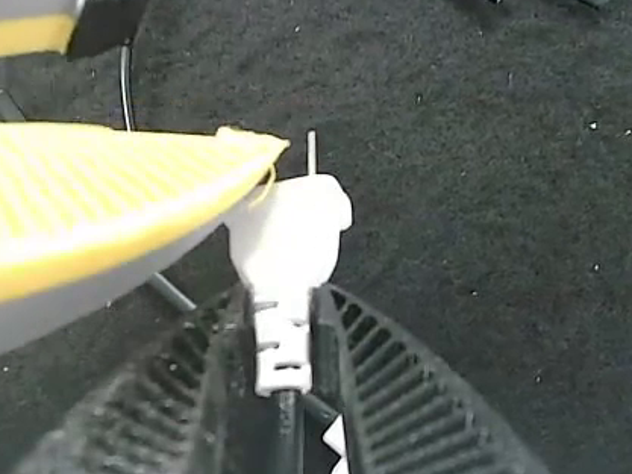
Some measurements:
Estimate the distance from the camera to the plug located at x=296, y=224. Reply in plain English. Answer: The z-distance from the camera to the plug located at x=296, y=224 is 12.8 cm.
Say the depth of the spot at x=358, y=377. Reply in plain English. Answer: Relative to the camera, the spot at x=358, y=377 sits at a depth of 10.6 cm.
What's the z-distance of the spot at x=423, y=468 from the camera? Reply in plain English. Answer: The depth of the spot at x=423, y=468 is 8.7 cm.
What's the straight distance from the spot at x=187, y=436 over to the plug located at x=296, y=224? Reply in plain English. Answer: The real-world distance between the spot at x=187, y=436 and the plug located at x=296, y=224 is approximately 4.9 cm.
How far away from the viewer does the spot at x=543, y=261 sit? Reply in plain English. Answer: The depth at the spot at x=543, y=261 is 20.1 cm.
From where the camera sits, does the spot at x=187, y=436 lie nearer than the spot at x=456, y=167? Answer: Yep.
